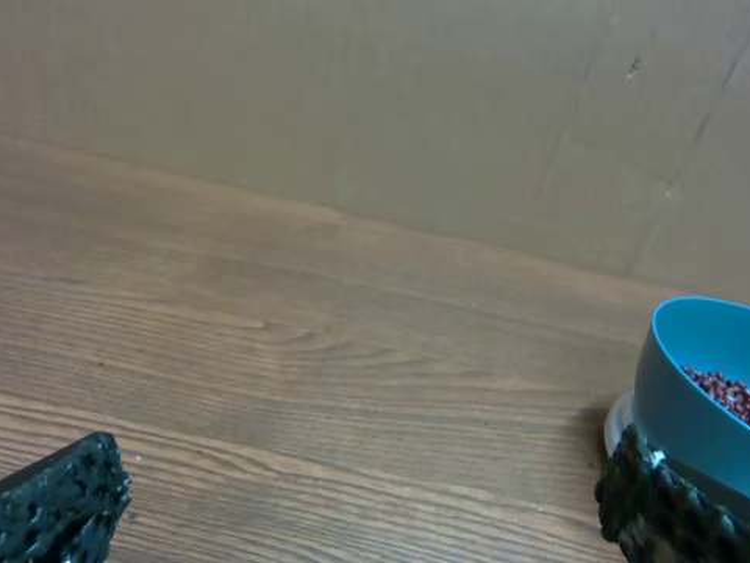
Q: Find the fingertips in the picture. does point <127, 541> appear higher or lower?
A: lower
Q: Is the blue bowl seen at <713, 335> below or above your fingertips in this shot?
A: above
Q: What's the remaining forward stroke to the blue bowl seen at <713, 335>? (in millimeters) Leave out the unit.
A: 243
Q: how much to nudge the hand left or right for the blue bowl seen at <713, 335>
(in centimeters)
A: right by 24.8
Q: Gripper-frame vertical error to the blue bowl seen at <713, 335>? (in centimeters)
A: down by 12.4
